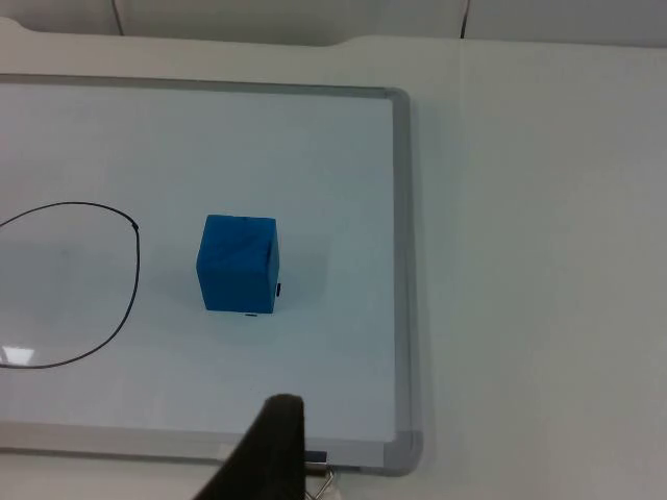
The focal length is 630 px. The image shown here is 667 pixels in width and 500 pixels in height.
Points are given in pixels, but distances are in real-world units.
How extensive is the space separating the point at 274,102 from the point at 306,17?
14.7cm

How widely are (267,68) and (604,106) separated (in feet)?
1.119

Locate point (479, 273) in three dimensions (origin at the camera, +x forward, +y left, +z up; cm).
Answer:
(49.1, -11.4, -0.4)

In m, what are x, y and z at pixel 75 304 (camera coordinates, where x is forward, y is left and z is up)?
(0.466, 0.187, -0.027)

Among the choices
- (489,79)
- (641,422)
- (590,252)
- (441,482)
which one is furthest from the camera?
(489,79)

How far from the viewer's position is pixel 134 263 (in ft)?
1.615

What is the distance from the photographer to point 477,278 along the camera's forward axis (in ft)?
1.600

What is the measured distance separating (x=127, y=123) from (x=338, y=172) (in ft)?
0.684

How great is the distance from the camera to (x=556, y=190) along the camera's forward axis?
0.552 meters

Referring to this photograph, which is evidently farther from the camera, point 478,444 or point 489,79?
point 489,79

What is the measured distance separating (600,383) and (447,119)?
0.972 feet

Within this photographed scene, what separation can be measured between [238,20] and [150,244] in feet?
1.122

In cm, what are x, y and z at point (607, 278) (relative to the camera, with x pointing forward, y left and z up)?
(48.9, -21.0, -0.8)

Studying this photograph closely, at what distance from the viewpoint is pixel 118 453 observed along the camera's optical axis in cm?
39.4

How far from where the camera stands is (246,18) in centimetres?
71.9

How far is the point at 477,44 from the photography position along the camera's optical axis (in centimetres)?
70.1

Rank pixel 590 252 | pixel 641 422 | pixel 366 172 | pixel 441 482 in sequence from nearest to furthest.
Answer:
pixel 441 482
pixel 641 422
pixel 590 252
pixel 366 172

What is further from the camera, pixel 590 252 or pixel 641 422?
pixel 590 252

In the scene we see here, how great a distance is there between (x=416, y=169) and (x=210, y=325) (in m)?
0.237

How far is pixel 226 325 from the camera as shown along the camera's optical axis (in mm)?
455

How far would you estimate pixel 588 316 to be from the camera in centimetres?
46.6

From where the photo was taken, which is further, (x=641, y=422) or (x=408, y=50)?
(x=408, y=50)

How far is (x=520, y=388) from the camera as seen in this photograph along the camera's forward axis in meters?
0.427
